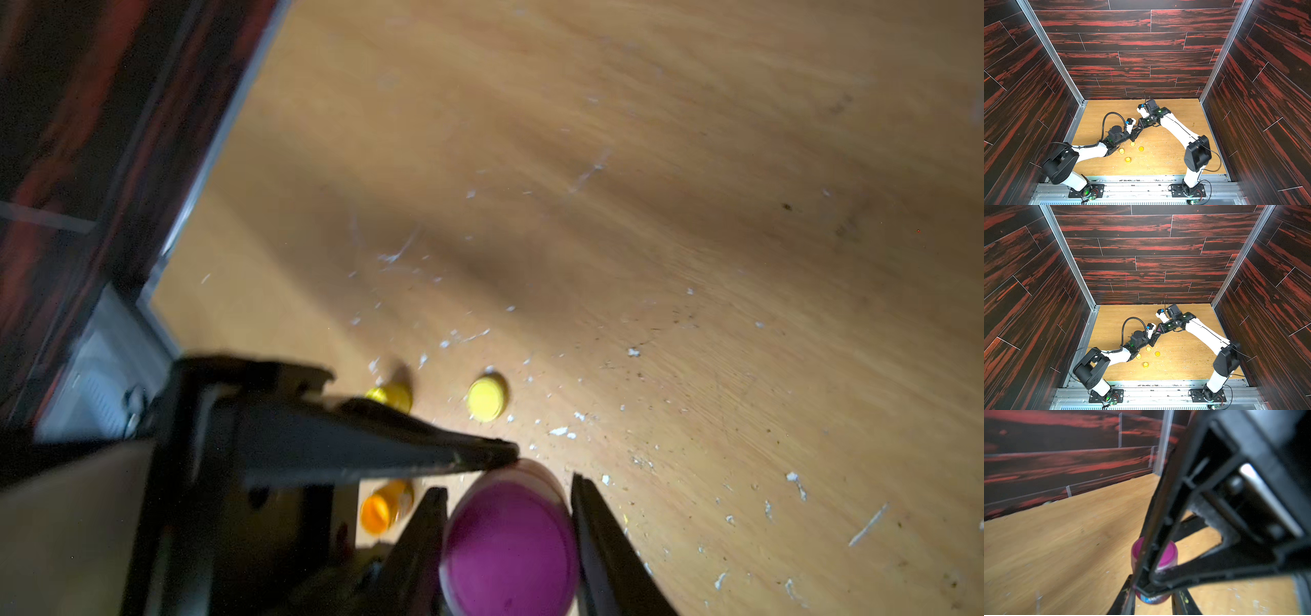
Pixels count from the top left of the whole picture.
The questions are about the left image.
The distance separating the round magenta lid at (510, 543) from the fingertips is 17 mm.
